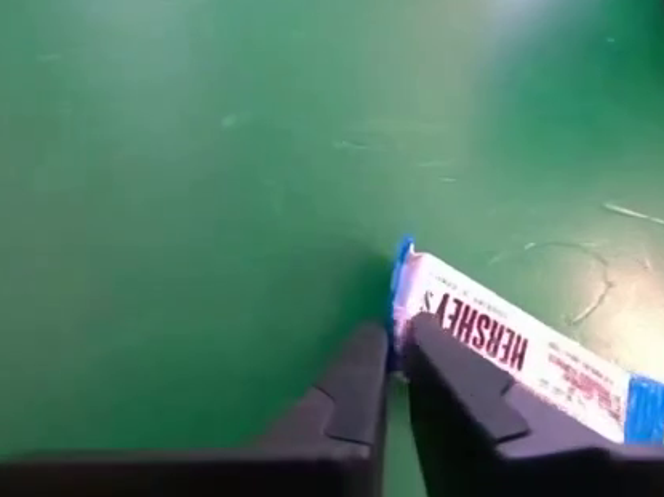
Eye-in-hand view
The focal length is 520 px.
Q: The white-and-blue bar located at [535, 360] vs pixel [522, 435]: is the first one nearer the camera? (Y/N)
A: N
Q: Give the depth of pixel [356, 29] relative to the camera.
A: ~140mm
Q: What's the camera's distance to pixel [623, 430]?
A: ~122mm
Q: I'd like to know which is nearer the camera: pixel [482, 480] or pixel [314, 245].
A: pixel [482, 480]
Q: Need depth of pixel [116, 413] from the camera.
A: ~93mm
